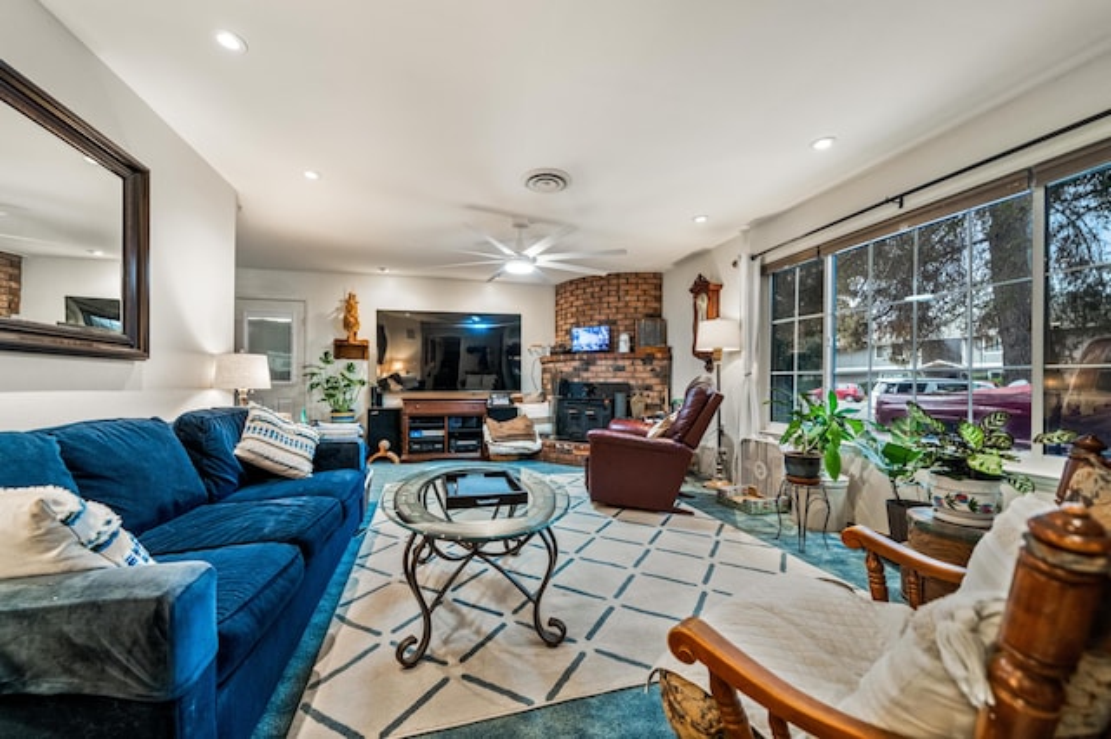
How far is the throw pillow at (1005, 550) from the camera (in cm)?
78.2
